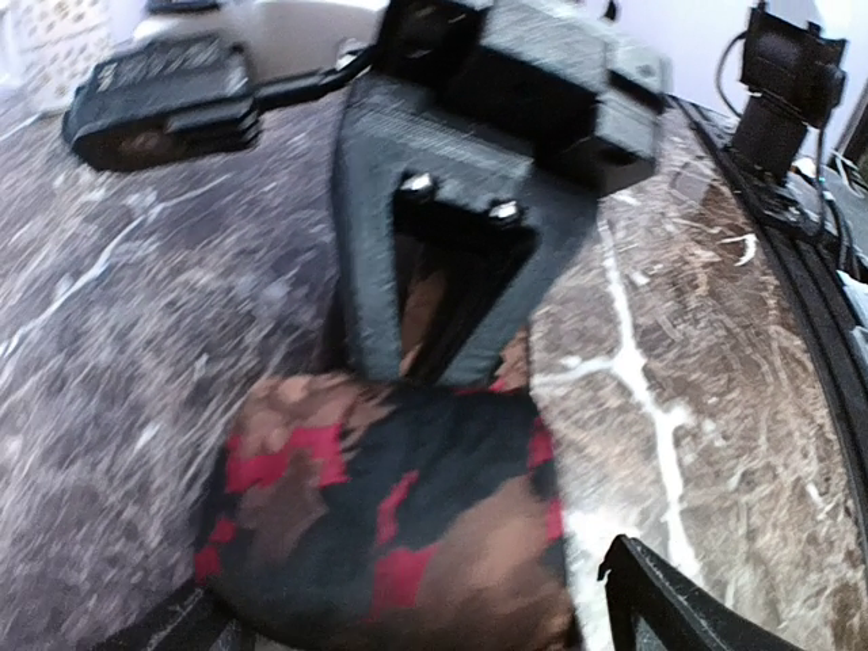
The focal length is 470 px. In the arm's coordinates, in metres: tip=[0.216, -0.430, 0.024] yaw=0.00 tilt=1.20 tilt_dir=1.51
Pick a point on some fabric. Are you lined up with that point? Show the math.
Fabric: pixel (377, 516)
Going straight down, the gripper lands at: (433, 574)
Gap right in the image ≈ -0.013 m
Gap up in the image ≈ -0.001 m
Image right, in the arm's axes = (cos(yaw), sin(yaw)) = (cos(0.00), sin(0.00)) = (1.000, 0.000)
Image up, in the arm's axes = (-sin(yaw), cos(yaw)) = (0.000, 1.000)
Move = gap right × image right + gap up × image up = -0.013 × (1.000, 0.000) + (-0.001) × (0.000, 1.000) = (-0.013, -0.001) m
Target = tip + move = (0.216, -0.430) + (-0.013, -0.001) = (0.203, -0.431) m
Distance to move = √((-0.013)² + (-0.001)²) = 0.013 m
Lined up (within 0.02 m)? 0.013 < 0.02, so yes
